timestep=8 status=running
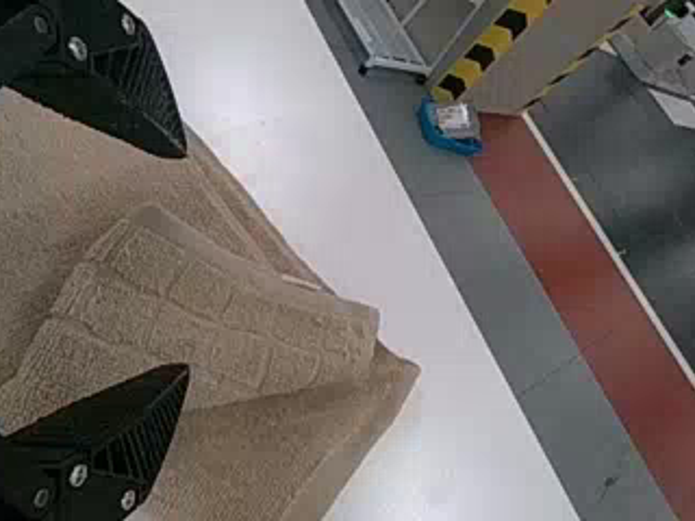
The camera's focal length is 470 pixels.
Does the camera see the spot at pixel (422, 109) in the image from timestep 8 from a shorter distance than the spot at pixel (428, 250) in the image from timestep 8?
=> no
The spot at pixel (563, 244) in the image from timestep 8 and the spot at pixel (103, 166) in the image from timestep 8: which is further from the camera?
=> spot at pixel (563, 244) in the image from timestep 8
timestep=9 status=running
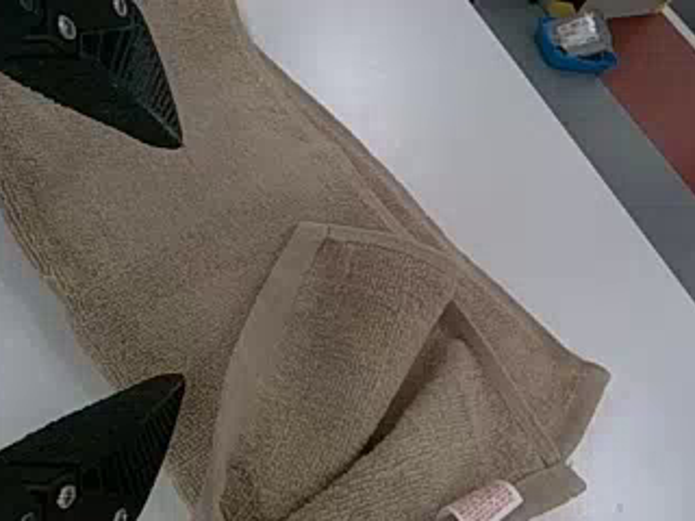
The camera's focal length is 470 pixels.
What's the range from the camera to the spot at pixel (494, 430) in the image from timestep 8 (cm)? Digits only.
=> 35.2
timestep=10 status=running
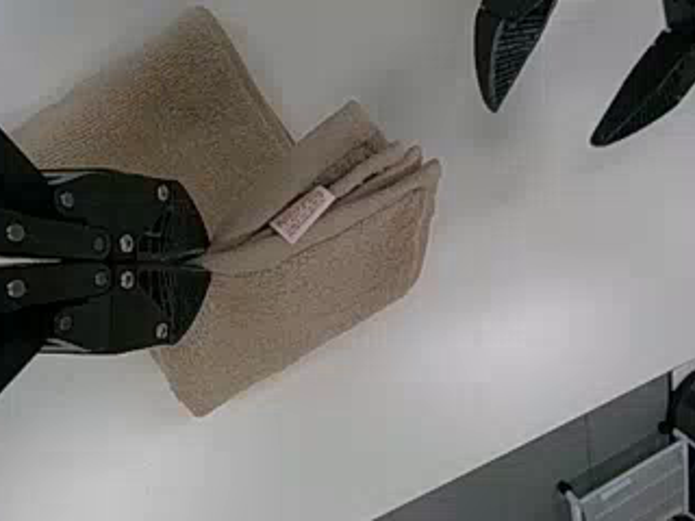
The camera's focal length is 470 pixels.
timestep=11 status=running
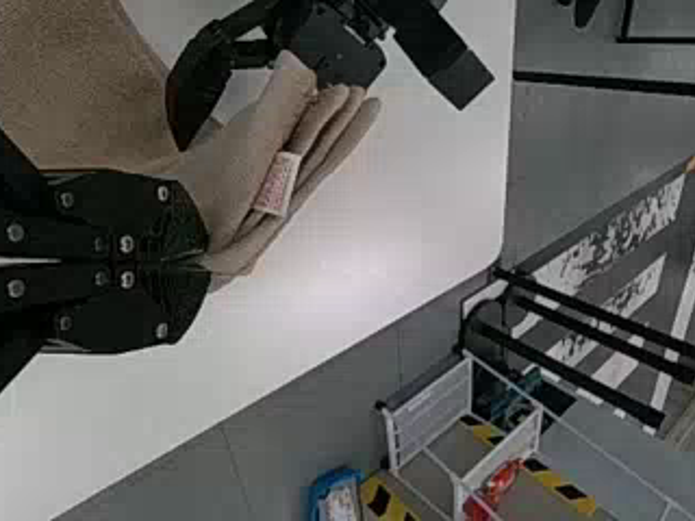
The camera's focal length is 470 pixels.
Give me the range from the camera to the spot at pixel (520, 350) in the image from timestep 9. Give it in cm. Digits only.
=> 26.5
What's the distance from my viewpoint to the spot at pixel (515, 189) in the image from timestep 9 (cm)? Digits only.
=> 34.3
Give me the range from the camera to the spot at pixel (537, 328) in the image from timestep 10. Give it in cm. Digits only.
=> 45.1
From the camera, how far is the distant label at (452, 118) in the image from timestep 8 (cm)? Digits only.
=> 210.4
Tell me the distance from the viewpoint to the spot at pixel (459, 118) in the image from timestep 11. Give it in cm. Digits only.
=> 61.9
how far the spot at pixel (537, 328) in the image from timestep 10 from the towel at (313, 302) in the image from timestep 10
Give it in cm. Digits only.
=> 23.6
